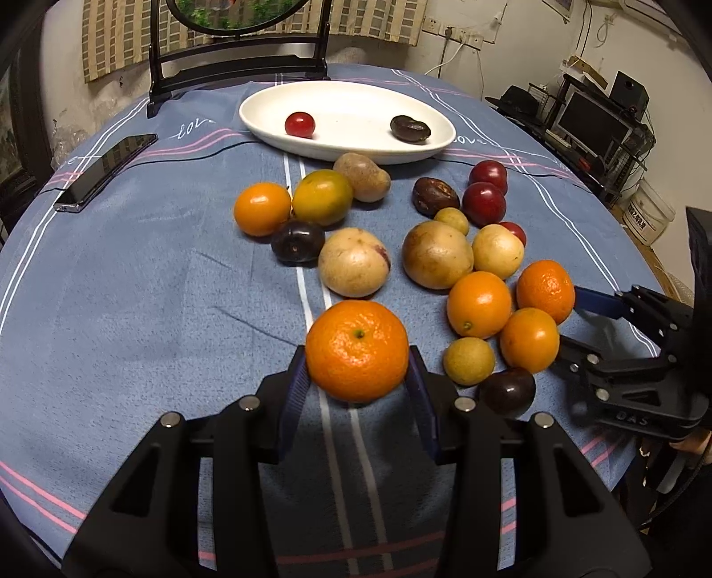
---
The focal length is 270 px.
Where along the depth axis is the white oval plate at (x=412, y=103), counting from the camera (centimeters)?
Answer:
Approximately 32.8 cm.
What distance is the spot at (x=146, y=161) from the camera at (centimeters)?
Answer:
Approximately 21.4 cm.
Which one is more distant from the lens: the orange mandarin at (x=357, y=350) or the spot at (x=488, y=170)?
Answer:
The spot at (x=488, y=170).
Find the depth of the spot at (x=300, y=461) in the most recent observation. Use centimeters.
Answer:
Approximately 9.6 cm.
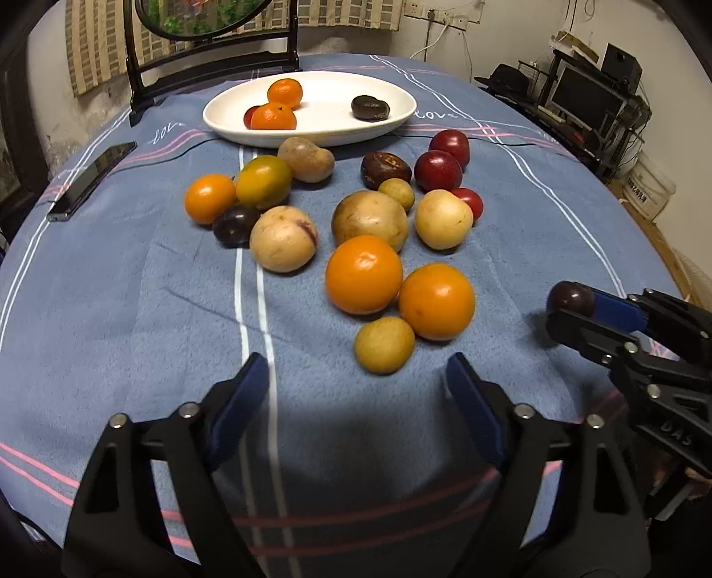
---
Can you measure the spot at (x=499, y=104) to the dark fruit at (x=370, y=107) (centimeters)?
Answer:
Approximately 37.2 cm.
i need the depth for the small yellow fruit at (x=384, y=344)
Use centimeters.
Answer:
Approximately 11.3 cm.
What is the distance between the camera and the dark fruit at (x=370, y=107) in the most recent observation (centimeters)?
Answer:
Approximately 26.1 cm.
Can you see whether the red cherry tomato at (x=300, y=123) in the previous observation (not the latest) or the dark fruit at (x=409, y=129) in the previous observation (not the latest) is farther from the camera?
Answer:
The dark fruit.
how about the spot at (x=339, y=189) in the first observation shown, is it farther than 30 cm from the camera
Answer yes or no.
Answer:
No.
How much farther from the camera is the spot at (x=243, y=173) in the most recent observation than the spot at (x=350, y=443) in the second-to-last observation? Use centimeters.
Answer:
5.9 cm.
